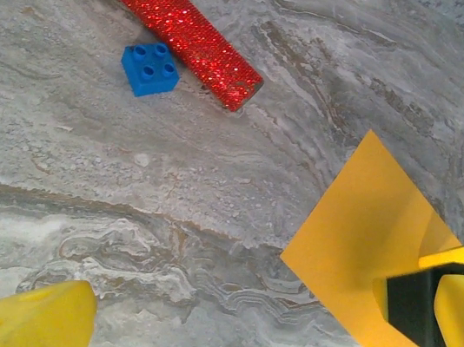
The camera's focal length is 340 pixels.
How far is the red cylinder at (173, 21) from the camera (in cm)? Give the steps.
Real size ≈ 3.7 cm
Opposite edges: (158, 37), (192, 3)
Size in the image = √((192 - 158)² + (37 - 3)²) = 48 px
Depth = focal length × real size / size in the image = 340 × 3.7 / 48 = 26.2 cm
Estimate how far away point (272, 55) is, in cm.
34.6
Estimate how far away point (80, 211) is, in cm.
21.7
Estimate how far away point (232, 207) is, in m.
0.273
